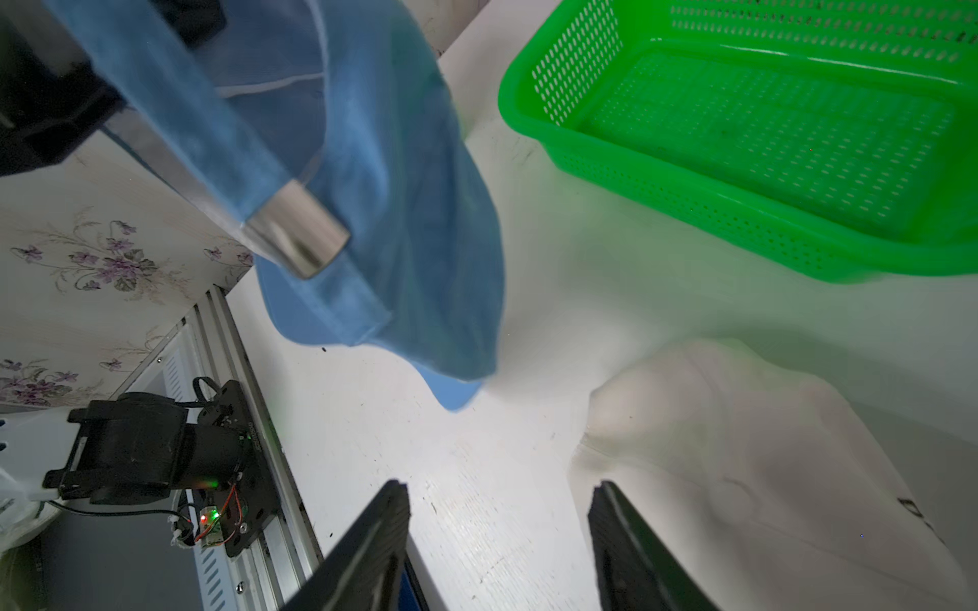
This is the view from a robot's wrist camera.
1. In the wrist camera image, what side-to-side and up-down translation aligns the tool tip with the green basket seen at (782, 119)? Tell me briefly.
Go 10.6 inches to the right and 3.5 inches up.
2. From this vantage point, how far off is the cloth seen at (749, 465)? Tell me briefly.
It's roughly 5.6 inches from the lens.
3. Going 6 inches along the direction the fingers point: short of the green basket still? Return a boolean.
true
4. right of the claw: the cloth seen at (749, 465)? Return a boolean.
true
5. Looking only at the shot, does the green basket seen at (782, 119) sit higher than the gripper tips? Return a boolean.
True.
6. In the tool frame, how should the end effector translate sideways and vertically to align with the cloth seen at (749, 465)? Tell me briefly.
Shift 4.2 inches to the right and 1.3 inches down.
